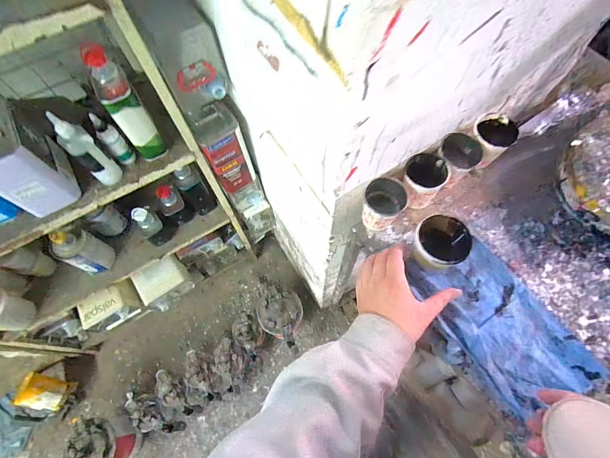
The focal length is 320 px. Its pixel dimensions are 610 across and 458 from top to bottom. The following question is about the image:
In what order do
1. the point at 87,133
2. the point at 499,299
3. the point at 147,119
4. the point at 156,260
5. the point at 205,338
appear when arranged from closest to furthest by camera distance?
the point at 499,299, the point at 87,133, the point at 147,119, the point at 156,260, the point at 205,338

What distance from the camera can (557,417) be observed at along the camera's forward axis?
297 millimetres

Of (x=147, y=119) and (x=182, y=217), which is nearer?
(x=147, y=119)

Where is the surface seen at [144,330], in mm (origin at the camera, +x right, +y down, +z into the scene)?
(-604, 382, 1204)

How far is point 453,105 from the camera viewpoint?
46.2cm

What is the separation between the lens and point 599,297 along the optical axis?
1.637ft

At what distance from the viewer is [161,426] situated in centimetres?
104.0

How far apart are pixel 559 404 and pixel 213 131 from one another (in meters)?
0.719

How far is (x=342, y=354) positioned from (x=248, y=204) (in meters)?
0.733

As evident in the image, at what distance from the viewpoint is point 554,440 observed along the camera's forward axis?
296 mm

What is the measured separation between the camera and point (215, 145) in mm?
721

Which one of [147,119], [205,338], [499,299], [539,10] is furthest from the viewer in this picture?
[205,338]

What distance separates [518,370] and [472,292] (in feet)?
0.390

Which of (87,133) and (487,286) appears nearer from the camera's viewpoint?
(487,286)

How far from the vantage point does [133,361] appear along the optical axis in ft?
3.913

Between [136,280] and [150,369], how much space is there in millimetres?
413

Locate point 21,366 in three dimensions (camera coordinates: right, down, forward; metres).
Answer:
(-0.867, 0.420, 0.971)

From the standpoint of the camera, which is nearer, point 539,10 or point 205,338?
point 539,10

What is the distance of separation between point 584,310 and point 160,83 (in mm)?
776

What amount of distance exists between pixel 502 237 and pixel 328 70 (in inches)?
16.53

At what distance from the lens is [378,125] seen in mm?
399

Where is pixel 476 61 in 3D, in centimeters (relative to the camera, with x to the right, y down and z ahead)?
(20.8, -20.3, 39.6)

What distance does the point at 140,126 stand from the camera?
2.058ft
